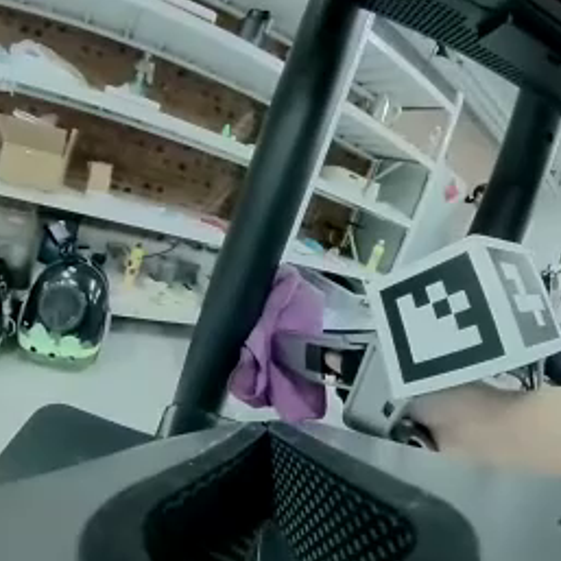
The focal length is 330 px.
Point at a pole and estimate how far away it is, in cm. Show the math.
Location: (269, 206)
Endpoints: (238, 194), (298, 215)
Size in pixels = sqrt((298 - 238)**2 + (215 - 194)**2) = 64 px
Real size ~ 4.9 cm
Distance = focal length * real size / size in pixels = 330 * 4.9 / 64 = 25.3 cm
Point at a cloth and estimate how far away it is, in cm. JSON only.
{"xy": [293, 387], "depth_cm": 25.5}
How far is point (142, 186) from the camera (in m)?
1.94
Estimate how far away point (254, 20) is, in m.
1.33
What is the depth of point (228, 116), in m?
2.01
